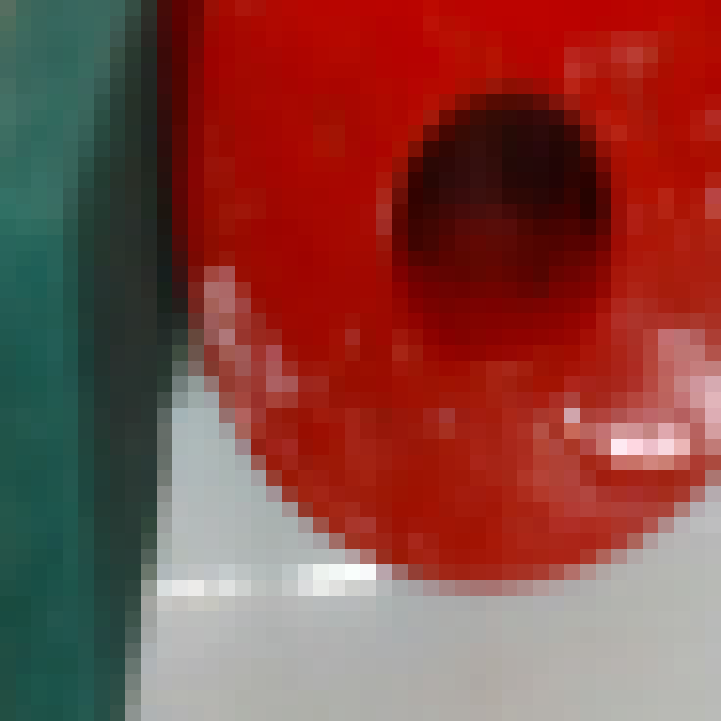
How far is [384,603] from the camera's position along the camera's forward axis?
1.243 feet

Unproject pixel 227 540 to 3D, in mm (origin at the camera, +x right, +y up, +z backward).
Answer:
(-42, -57, -369)

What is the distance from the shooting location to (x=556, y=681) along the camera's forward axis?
38.2 cm

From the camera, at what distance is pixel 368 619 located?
380mm

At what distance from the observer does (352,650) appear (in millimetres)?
384

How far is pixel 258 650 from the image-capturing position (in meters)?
0.383

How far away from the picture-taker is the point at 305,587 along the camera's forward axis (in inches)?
14.76

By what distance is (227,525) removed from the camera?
367mm

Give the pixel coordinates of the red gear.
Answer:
(493, 148)

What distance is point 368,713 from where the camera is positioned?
392 millimetres
